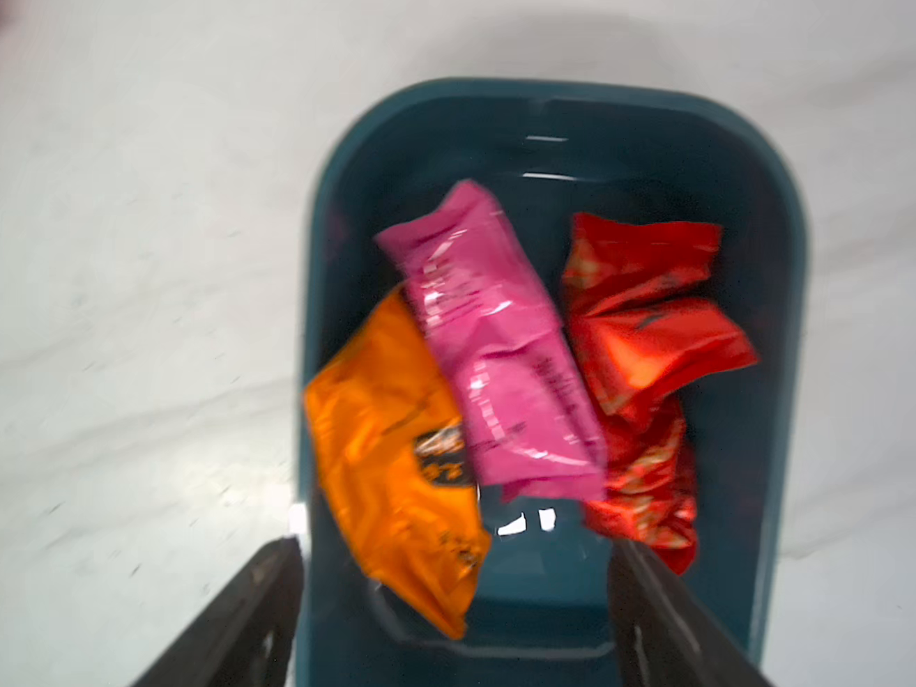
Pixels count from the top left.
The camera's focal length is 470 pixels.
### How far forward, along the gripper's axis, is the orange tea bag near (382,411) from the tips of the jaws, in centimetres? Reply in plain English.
I'd say 5.6 cm.

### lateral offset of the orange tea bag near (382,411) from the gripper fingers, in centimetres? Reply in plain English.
Maybe 2.5 cm left.

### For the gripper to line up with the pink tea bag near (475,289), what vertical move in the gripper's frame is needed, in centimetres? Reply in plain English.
That's 1.9 cm up, gripper frame.

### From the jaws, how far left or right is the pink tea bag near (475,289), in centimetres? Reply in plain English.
0.4 cm right, approximately.

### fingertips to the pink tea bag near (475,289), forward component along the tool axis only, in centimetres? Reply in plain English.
Approx. 8.3 cm.

